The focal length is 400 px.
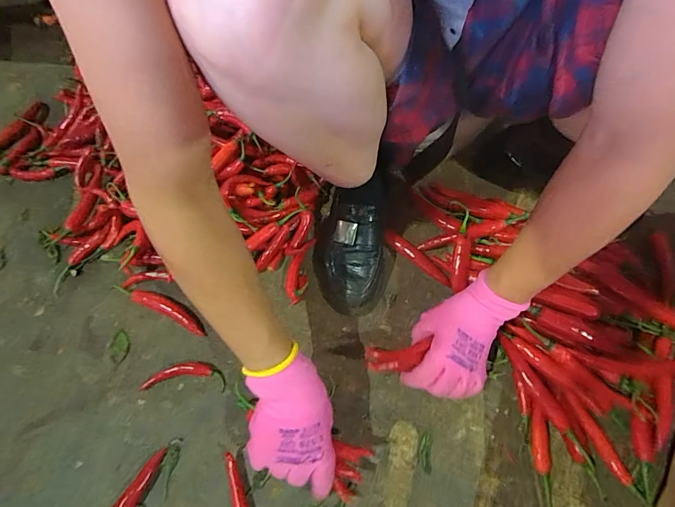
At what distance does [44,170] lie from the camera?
2.242 feet

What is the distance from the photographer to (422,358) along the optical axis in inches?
18.03

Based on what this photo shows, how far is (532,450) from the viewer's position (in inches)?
18.30

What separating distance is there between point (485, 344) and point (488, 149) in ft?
1.11

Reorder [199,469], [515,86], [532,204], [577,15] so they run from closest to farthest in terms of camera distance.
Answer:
1. [577,15]
2. [515,86]
3. [199,469]
4. [532,204]

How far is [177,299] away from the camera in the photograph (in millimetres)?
597

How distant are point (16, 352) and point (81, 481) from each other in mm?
210

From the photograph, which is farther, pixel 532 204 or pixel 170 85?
pixel 532 204

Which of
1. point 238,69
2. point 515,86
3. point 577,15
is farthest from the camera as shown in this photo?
point 515,86

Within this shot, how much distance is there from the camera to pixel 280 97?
26.5 cm

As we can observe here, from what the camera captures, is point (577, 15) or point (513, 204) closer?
point (577, 15)

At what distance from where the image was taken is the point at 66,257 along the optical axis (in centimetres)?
60.8

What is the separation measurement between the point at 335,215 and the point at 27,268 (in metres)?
0.48

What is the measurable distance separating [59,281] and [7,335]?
0.10m

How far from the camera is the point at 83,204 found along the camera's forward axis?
25.06 inches

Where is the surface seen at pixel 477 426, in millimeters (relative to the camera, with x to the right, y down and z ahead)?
(172, 212, 488)

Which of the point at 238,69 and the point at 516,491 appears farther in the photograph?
the point at 516,491

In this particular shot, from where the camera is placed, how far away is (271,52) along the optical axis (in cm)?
21.8

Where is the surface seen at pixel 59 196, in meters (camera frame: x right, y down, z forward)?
(-0.464, -0.095, 0.663)

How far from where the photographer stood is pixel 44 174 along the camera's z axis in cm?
68.2

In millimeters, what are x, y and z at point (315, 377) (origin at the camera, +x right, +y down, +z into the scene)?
(-23, 130, 417)

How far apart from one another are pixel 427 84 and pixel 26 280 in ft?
2.09

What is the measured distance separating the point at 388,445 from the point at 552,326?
24.5 centimetres
